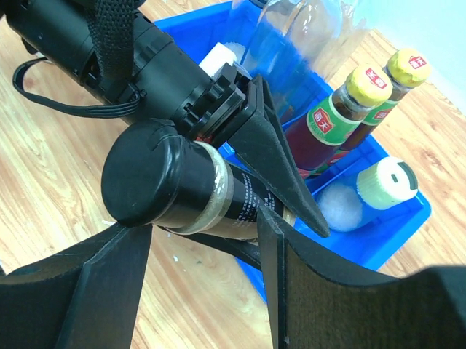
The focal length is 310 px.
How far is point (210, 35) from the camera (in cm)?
41.0
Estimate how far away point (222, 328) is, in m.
0.317
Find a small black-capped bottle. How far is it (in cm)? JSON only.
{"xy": [172, 187], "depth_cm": 10.1}
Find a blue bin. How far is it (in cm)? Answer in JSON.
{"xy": [368, 245], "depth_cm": 33.1}
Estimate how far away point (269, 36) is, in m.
0.246
